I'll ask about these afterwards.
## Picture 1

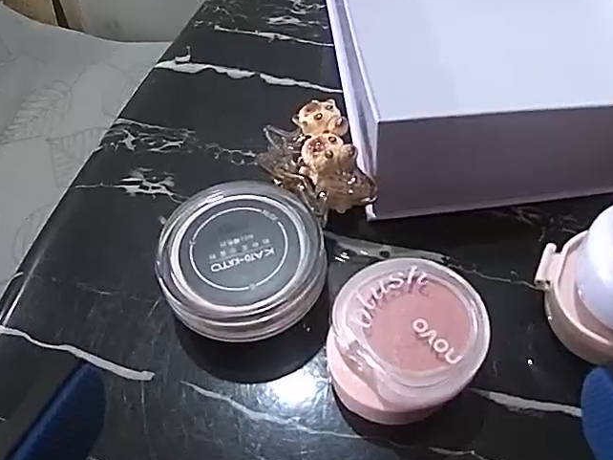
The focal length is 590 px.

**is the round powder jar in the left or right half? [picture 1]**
right

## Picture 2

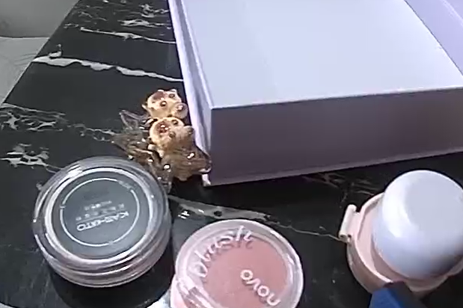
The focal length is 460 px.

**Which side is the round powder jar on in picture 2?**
left

